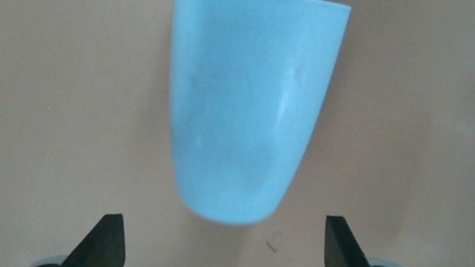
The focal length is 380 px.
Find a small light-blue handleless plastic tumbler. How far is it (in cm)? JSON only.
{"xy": [254, 49], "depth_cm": 15.2}
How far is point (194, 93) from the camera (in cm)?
16.4
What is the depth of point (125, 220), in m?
0.460
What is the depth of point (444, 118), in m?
0.537
